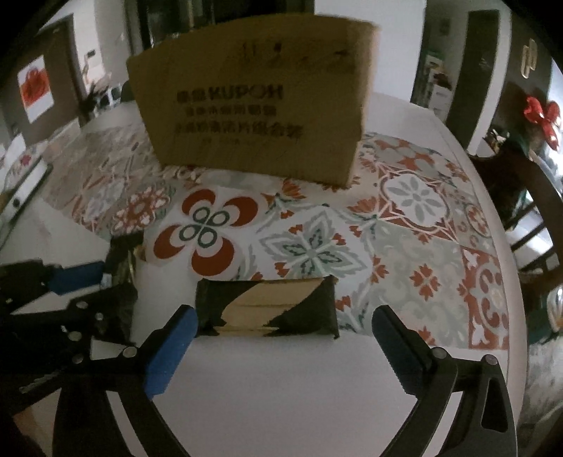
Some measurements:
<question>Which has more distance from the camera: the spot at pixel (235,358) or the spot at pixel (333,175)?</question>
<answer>The spot at pixel (333,175), I'd say.</answer>
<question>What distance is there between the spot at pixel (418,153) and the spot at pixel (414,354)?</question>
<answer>Close to 28.6 cm.</answer>
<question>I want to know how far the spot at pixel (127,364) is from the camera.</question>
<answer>Depth: 5.2 cm.</answer>
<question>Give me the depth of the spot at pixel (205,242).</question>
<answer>Roughly 16.2 cm.</answer>
